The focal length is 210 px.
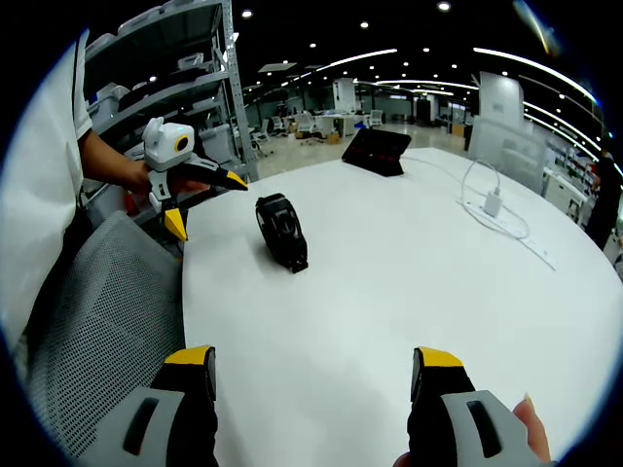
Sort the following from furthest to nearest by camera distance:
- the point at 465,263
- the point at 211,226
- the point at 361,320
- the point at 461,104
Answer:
the point at 461,104 → the point at 211,226 → the point at 465,263 → the point at 361,320

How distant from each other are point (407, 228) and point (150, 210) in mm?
1239

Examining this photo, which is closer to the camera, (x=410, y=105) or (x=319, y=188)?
(x=319, y=188)

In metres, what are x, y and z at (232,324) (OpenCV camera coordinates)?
(-0.094, 0.088, 0.210)

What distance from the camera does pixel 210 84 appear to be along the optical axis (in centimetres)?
85.3

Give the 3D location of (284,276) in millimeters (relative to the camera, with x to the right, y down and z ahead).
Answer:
(-38, 38, 260)

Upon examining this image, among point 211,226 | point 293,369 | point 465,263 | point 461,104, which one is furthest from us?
point 461,104

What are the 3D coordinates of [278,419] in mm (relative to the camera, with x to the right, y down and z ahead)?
(-31, 148, 129)

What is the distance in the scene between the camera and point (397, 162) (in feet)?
1.649

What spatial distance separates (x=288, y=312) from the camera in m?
0.218

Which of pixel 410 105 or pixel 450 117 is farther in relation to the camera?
pixel 410 105

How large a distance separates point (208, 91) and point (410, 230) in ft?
5.086

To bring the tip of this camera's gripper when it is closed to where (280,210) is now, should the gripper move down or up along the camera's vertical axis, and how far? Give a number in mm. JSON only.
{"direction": "up", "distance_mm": 109}

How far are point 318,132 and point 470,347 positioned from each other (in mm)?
4641

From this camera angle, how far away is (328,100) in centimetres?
509.5

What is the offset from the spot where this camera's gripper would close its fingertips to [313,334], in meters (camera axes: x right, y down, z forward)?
(-0.005, 0.026, 0.070)

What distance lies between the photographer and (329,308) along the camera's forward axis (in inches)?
8.54

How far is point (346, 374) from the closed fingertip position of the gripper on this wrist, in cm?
6.7

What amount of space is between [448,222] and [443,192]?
0.134 m

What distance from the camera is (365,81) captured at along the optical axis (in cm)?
443.7

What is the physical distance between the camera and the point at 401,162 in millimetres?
556

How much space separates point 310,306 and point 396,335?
9.8cm

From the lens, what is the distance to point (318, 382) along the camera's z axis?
15.5 centimetres

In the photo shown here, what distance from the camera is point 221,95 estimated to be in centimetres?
112.6

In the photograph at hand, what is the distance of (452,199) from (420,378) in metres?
0.422

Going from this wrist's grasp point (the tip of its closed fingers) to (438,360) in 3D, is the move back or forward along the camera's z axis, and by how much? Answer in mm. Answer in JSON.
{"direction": "back", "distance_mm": 48}

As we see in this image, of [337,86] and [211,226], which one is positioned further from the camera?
[337,86]
